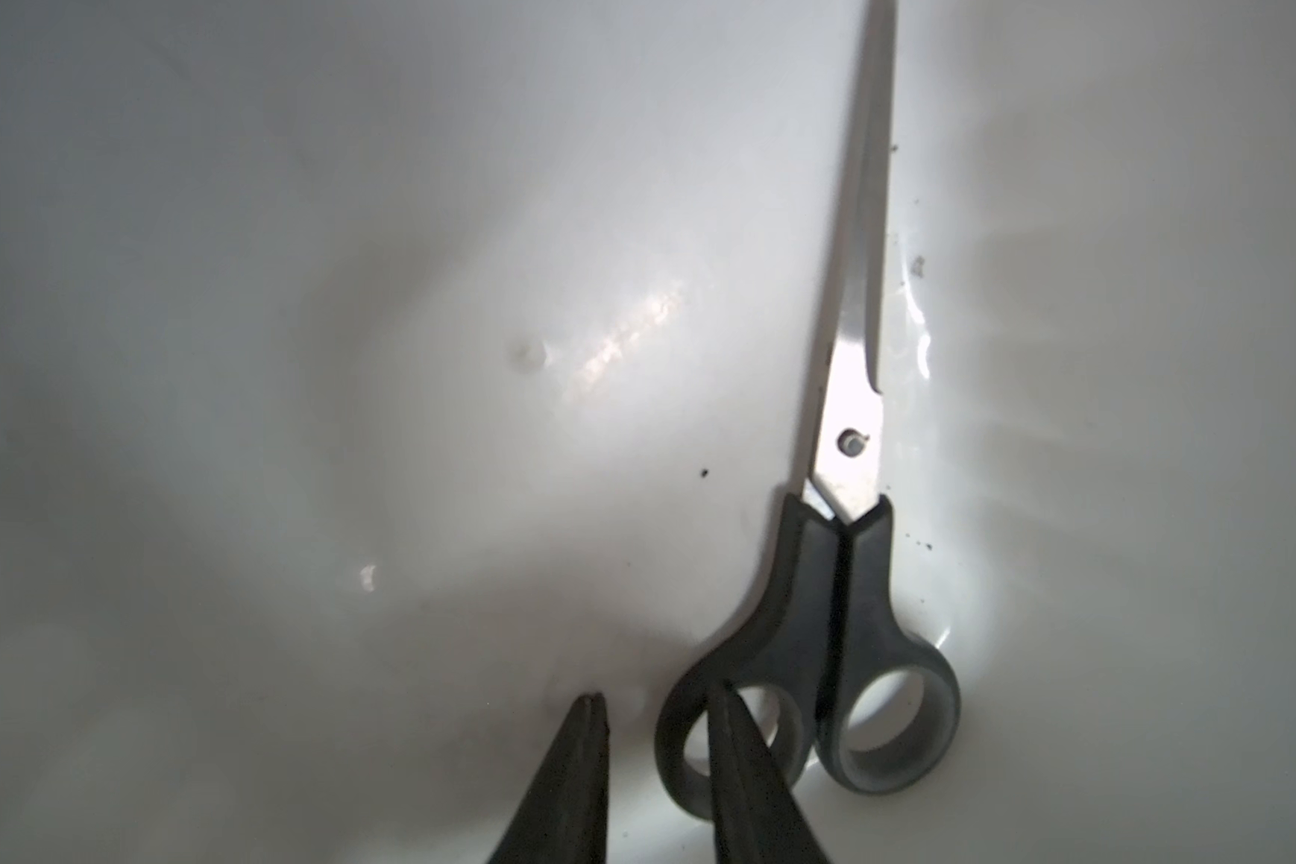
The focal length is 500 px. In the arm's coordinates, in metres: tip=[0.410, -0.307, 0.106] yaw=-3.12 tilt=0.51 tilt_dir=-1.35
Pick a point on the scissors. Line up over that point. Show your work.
Scissors: at (820, 638)
Spot straight below the gripper: (664, 700)
Gap right in the picture ≈ 0.031 m
Gap up in the picture ≈ 0.011 m
Picture right, in the arm's axes = (cos(yaw), sin(yaw)) = (cos(-3.12), sin(-3.12)) = (-1.000, -0.022)
Picture up, in the arm's axes = (-sin(yaw), cos(yaw)) = (0.022, -1.000)
Move = gap right × picture right + gap up × picture up = 0.031 × (-1.000, -0.022) + 0.011 × (0.022, -1.000) = (-0.031, -0.012) m
Target = tip + move = (0.410, -0.307) + (-0.031, -0.012) = (0.379, -0.319) m
Length of the move = √((-0.031)² + (-0.012)²) = 0.033 m
Already lined up (within 0.02 m)? 0.033 ≥ 0.02, so no
